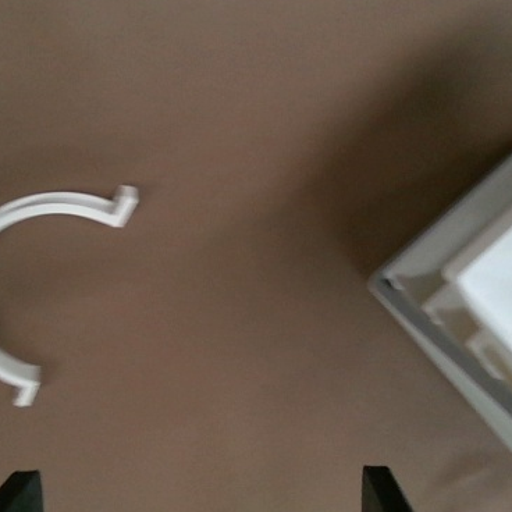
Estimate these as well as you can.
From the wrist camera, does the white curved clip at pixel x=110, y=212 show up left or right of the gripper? left
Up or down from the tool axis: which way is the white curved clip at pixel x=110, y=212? up
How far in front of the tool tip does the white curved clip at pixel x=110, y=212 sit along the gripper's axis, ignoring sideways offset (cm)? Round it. roughly 24 cm
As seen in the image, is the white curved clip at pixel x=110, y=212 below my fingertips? no
